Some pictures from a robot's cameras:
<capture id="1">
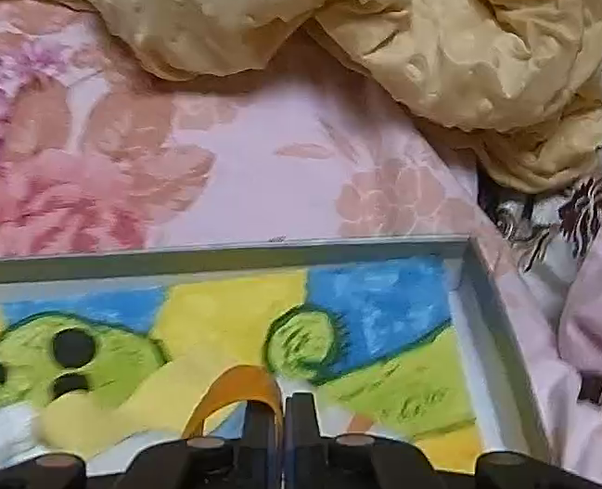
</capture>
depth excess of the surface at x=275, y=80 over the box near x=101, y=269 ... 64 mm
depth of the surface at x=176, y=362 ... 286 mm
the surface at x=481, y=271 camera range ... 310 mm
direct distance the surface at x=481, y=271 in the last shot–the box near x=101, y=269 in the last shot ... 183 mm
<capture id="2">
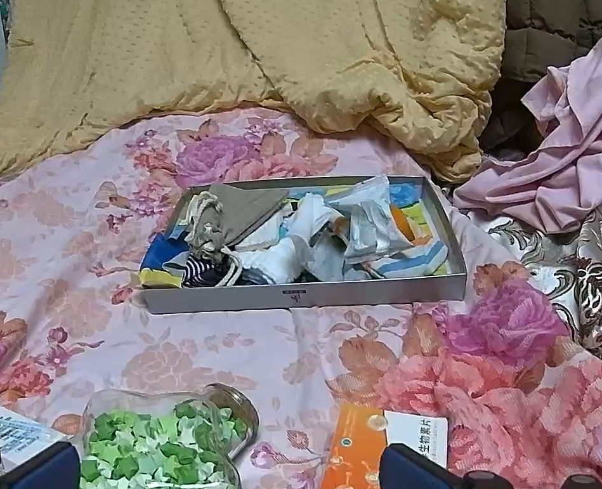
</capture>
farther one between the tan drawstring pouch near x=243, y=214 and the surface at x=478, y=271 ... The tan drawstring pouch near x=243, y=214
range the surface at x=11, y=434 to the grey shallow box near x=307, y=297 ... 319 mm
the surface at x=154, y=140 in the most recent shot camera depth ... 782 mm
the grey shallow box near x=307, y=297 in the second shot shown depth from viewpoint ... 495 mm
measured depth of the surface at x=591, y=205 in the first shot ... 394 mm
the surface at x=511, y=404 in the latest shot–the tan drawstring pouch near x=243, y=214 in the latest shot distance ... 371 mm
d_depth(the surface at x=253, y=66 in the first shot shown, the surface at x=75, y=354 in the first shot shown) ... 50 mm
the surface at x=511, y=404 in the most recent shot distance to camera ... 344 mm
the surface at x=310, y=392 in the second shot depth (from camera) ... 379 mm
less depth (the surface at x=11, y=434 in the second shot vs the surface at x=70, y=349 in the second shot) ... The surface at x=11, y=434 in the second shot
